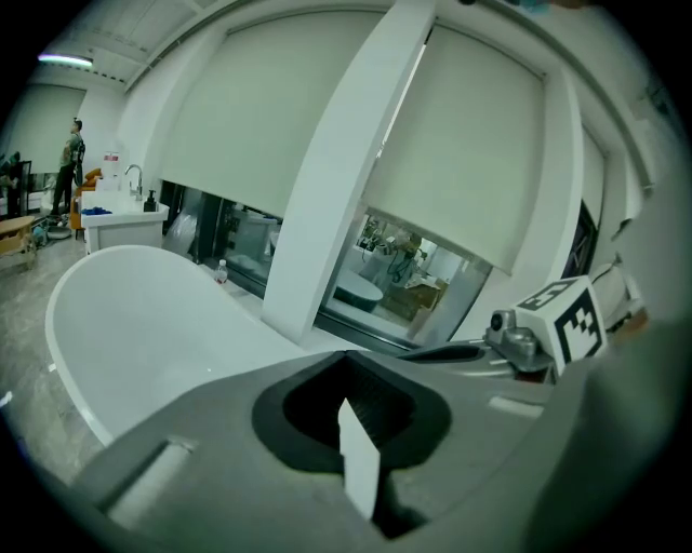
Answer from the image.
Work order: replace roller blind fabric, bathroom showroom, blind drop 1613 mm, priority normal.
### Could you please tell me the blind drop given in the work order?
The blind drop given in the work order is 1613 mm.

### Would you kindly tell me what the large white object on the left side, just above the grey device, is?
A white bathtub

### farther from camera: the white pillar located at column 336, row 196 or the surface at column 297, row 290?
The surface at column 297, row 290.

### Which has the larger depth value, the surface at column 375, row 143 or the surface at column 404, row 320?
The surface at column 404, row 320.

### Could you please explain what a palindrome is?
A palindrome is a word or phrase that reads the same forwards and backwards, such as "level".

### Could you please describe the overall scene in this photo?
This is a fisheye view of a bright indoor room with a white bathtub beside large windows, whose pale blinds are partly lowered. A sink with a tall faucet stands beyond the tub, and a person is standing in the background. Part of a grey gripper device fills the bottom of the frame.

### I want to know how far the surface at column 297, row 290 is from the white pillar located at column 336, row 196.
0.372 metres.

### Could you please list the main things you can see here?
Bathtub, sink, faucet, window blinds, pillar, bottle, person, black-and-white marker cube, grey gripper

